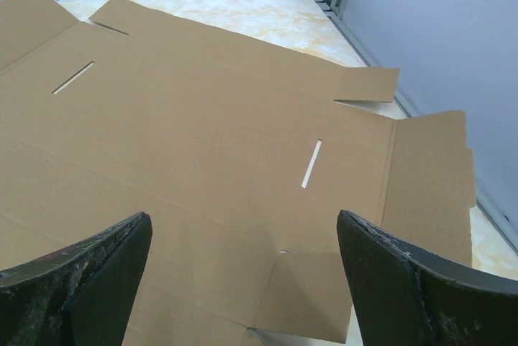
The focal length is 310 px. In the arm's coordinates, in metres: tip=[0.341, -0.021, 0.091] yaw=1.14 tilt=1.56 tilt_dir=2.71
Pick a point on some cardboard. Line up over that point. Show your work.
Cardboard: at (116, 120)
Spot straight below the gripper: (237, 280)
Offset right in the picture ~ -0.117 m
Offset up in the picture ~ 0.143 m
Picture right, in the arm's axes = (cos(yaw), sin(yaw)) = (cos(1.14), sin(1.14)) = (0.418, 0.909)
Picture up, in the arm's axes = (-sin(yaw), cos(yaw)) = (-0.909, 0.418)
Move = offset right * picture right + offset up * picture up = -0.117 * (0.418, 0.909) + 0.143 * (-0.909, 0.418) = (-0.179, -0.047) m
Goal = tip + move = (0.341, -0.021) + (-0.179, -0.047) = (0.162, -0.068) m
Distance to move = sqrt((-0.179)**2 + (-0.047)**2) = 0.185 m
Already lined up (within 0.02 m)? 0.185 >= 0.02, so no
